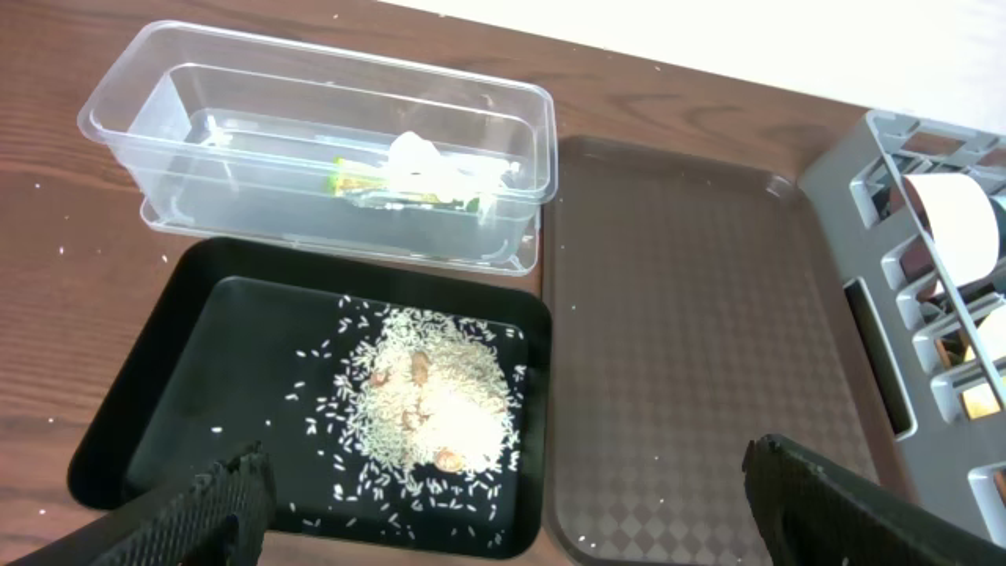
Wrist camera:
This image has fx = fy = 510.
1. Check the length of the black tray at x=253, y=305.
A: 41.7 cm B: 27.4 cm
B
2. Find the true width of the black tray at x=253, y=305.
A: 18.7 cm B: 29.7 cm
A
3. Compute the depth of the black tray at x=253, y=305 in camera coordinates.
A: 389.1 cm B: 180.4 cm C: 83.6 cm D: 38.8 cm
D
